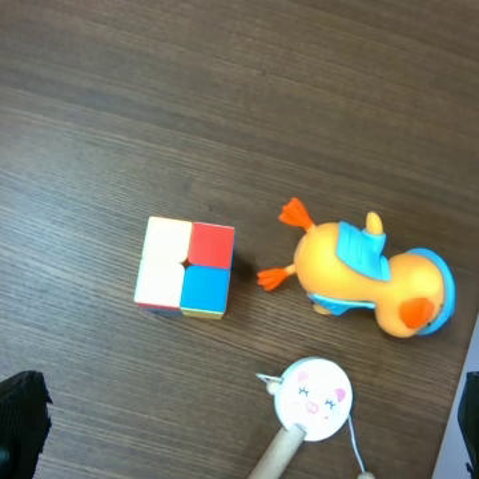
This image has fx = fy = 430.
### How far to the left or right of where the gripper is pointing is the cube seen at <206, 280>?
Close to 2.6 centimetres left.

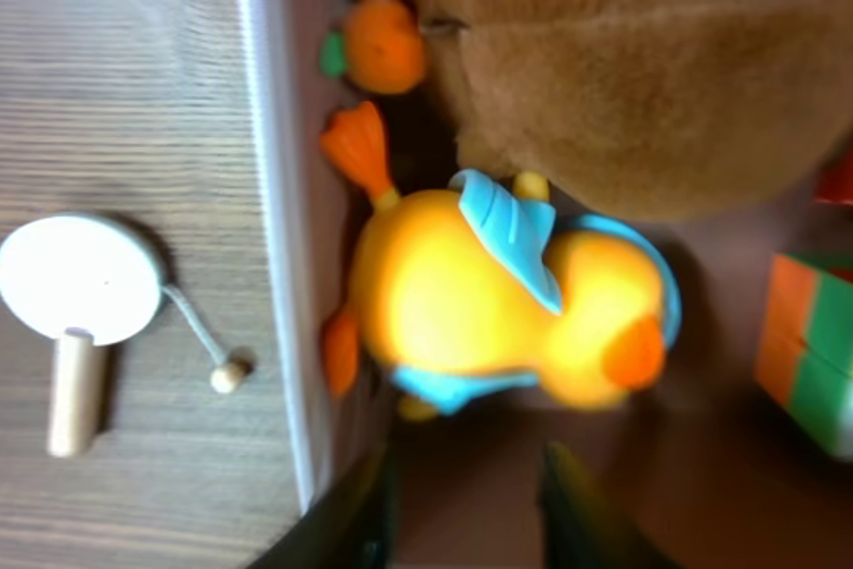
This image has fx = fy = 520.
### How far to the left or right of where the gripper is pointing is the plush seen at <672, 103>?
Close to 3.9 centimetres right.

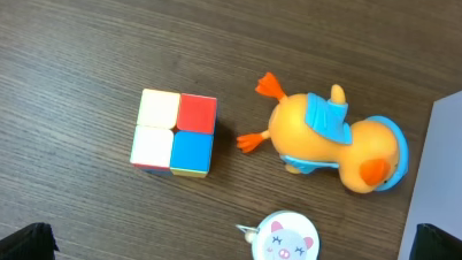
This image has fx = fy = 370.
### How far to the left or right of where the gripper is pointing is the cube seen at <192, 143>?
Close to 2.6 centimetres left.

